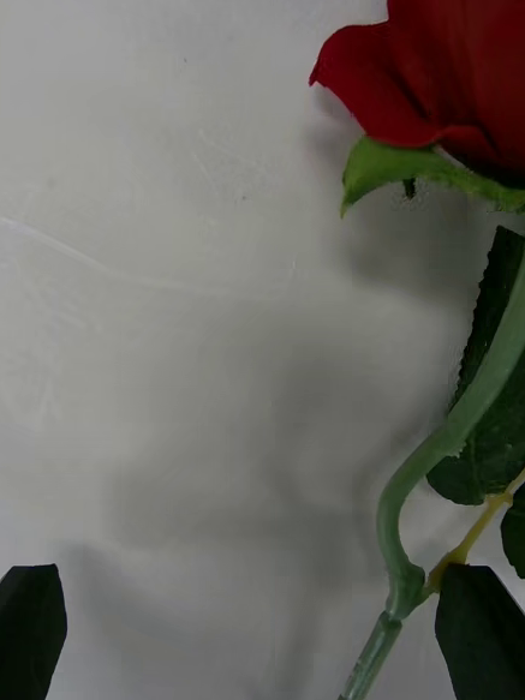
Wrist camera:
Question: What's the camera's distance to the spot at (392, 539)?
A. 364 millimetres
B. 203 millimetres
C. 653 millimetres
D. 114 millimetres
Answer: D

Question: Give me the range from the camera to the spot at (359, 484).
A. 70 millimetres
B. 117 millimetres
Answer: B

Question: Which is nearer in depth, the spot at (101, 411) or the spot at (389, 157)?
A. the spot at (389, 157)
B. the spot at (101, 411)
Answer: A

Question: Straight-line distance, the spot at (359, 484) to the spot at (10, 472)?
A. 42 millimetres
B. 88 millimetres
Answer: B

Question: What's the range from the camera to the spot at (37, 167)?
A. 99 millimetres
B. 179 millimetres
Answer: A

